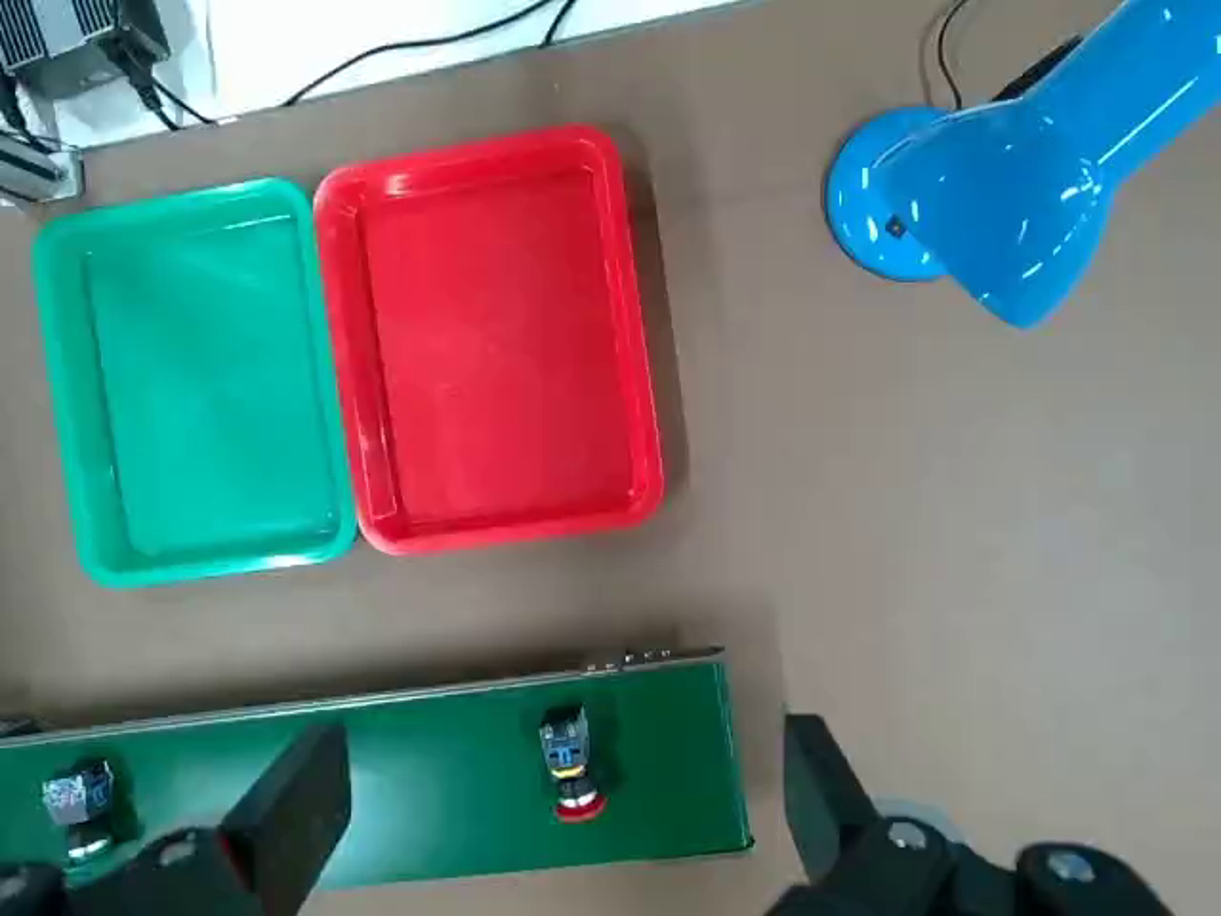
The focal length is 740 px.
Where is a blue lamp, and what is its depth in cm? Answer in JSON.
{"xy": [989, 195], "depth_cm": 31.3}
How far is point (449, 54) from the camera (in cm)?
63.8
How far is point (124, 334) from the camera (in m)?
0.672
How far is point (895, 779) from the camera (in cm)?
62.5
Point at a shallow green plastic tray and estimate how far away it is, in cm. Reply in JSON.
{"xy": [180, 304], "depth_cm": 66.6}
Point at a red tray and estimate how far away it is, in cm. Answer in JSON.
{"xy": [481, 271], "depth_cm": 63.9}
